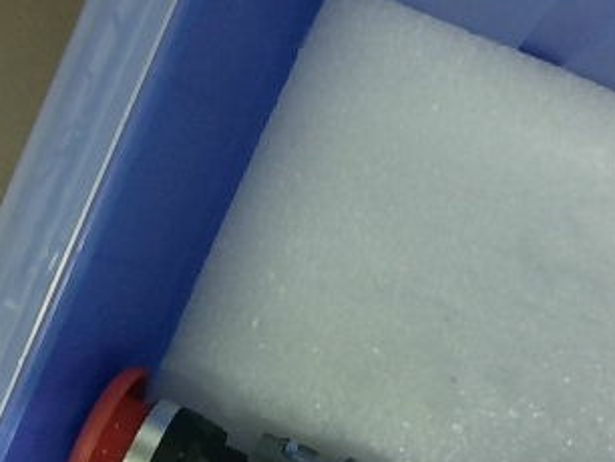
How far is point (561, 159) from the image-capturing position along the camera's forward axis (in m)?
0.243

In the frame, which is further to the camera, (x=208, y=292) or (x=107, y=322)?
(x=208, y=292)

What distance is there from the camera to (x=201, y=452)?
0.719 feet

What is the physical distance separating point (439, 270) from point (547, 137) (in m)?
0.044

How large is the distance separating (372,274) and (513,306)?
0.037 meters

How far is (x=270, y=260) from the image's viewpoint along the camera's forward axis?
9.73 inches

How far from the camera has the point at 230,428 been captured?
24.6 cm

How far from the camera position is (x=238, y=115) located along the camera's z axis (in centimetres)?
23.9

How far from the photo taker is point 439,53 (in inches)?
9.67

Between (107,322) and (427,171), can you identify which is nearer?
(107,322)

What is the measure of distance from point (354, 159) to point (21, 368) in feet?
0.327

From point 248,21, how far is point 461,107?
0.060m

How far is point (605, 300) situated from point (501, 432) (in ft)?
0.142

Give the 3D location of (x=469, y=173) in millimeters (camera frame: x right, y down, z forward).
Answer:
(42, -15, 245)

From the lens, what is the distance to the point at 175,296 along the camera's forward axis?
244 mm

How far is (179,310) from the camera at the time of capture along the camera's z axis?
0.247 m

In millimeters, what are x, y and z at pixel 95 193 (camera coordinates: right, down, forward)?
(-48, -8, 209)

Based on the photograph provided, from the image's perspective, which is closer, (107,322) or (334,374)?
(107,322)

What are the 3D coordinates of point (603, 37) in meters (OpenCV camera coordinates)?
(0.065, -0.042, 0.208)

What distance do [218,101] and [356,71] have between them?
0.132 feet

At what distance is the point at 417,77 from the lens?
24.6 cm
